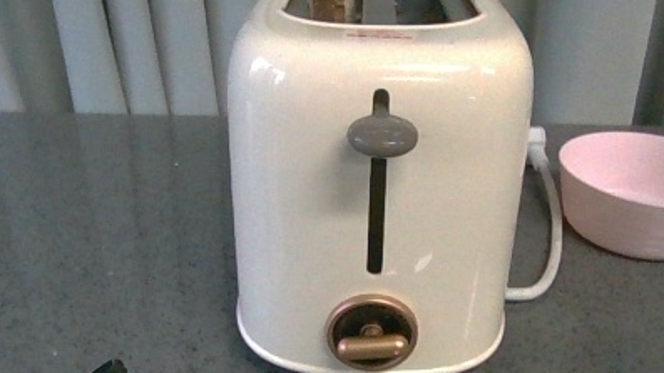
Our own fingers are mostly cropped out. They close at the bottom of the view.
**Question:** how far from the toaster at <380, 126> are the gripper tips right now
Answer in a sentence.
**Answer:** The Euclidean distance from the gripper fingertips to the toaster at <380, 126> is 138 millimeters.

